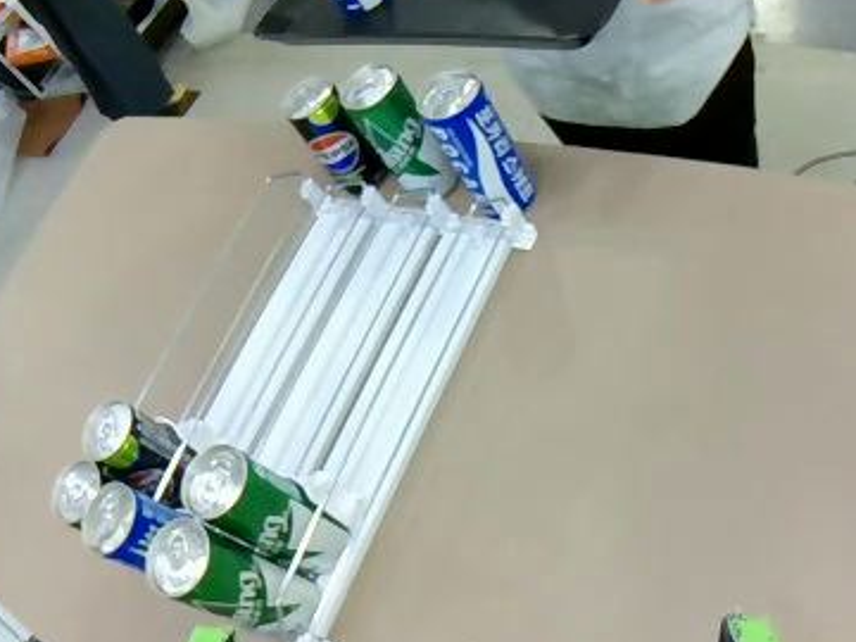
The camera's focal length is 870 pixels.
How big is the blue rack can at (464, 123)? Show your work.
True span ≈ 11.8 cm
Edge pixels: (437, 75), (509, 201)
Span in pixels = √((509 − 437)² + (201 − 75)²) = 145 px
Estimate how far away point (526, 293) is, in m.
0.679
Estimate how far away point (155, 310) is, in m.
0.850
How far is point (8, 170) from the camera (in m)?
2.840
